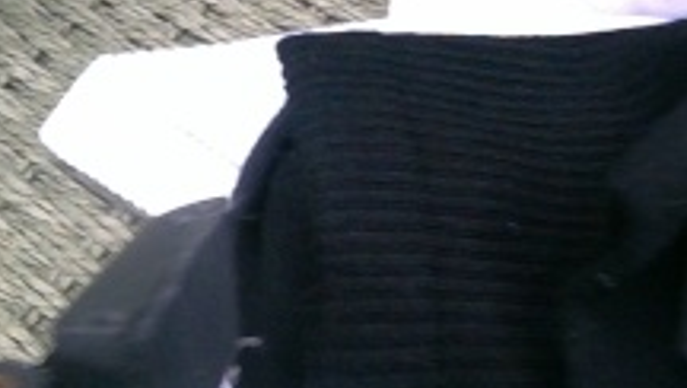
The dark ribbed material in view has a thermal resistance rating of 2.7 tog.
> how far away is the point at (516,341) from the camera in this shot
10.4 cm
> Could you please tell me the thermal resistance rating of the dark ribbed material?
The dark ribbed material has a thermal resistance rating of 2.7 tog.
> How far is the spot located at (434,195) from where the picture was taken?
10.9 cm
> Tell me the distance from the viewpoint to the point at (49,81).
18.0 cm
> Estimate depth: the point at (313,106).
11.3 cm
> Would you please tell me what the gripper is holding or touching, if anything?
It isn't clear from this view whether the gripper is holding or touching anything, though dark ribbed material fills much of the close view.
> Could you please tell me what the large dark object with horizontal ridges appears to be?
It appears to be a piece of black ribbed knit fabric, though the exact item is unclear.
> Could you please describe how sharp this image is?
Blurry and low-resolution.
